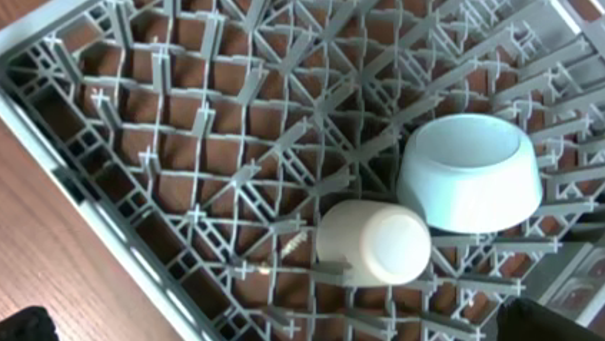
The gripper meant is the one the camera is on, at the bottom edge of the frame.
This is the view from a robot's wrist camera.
[request] Work out how far left or right the bowl at <469, 178> is from the claw. Tell me briefly.
[reply] Best guess: 6.2 inches to the right.
[request] Is the bowl at <469, 178> still farther away than 5.8 inches along the line the tool tip is pointing?
[reply] yes
